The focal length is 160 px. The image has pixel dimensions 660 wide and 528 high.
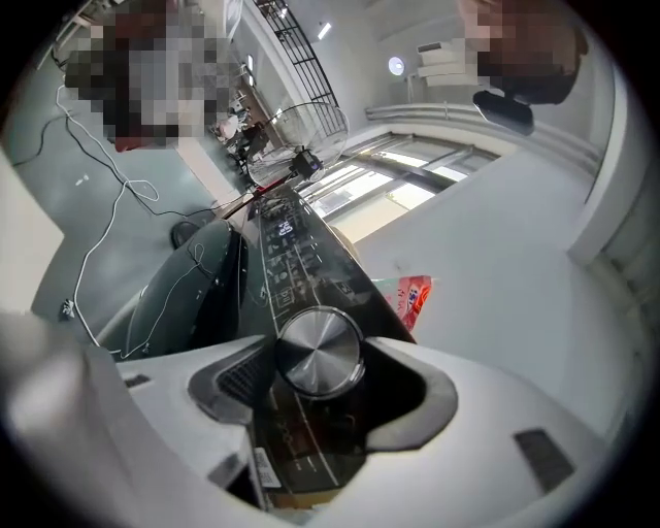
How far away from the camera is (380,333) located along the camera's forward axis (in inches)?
4.49

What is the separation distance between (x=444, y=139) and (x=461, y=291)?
396.2 cm

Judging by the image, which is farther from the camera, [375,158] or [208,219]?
[375,158]

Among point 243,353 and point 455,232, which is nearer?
point 243,353

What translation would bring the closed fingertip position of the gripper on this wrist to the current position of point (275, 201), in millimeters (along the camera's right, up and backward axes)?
(-75, 159, -146)

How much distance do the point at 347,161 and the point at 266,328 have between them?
3.919 meters

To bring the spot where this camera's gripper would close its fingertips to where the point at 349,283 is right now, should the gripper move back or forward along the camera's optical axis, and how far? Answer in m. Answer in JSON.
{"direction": "forward", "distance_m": 0.029}

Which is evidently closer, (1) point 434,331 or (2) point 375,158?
(1) point 434,331

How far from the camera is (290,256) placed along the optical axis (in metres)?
0.153

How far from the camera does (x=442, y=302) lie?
0.702 metres

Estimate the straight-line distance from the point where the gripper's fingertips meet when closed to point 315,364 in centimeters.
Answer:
2.5

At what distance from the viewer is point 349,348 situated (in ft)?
0.277

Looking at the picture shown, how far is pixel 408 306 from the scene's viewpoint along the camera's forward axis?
0.385 meters

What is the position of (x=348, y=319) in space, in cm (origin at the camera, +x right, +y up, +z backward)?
(1.6, -3.6, -9.4)

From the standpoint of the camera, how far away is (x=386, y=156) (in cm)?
254.4

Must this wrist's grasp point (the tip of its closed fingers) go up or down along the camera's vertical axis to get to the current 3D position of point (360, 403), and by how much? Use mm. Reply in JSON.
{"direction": "down", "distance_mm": 32}

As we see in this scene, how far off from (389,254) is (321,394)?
1069mm

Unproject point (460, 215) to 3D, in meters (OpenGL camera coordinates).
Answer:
(1.067, 0.370, -0.947)

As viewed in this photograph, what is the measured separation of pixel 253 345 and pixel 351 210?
2.188 meters

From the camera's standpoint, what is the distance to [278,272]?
16.5 cm

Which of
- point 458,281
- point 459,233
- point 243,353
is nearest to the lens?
point 243,353

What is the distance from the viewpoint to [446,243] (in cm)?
88.2

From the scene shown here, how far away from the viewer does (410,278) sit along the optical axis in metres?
0.378

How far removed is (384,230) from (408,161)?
2229mm

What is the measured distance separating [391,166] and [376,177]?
12.88 inches

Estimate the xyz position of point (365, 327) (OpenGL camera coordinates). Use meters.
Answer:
(0.032, -0.049, -0.110)

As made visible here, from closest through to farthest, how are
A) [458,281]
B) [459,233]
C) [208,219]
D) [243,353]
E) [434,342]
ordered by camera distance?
[243,353]
[434,342]
[458,281]
[459,233]
[208,219]
